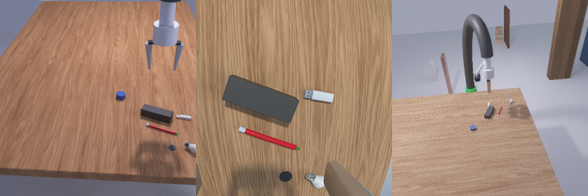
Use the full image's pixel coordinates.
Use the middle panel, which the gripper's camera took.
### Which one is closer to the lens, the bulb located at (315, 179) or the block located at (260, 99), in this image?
The block, it seems.

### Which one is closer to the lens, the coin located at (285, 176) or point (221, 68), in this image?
Point (221, 68), it seems.

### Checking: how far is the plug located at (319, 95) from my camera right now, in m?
About 0.27 meters from the camera.

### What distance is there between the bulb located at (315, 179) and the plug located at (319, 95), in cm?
I get 15 centimeters.

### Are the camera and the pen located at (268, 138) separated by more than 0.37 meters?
No.

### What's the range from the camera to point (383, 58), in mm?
294 millimeters.

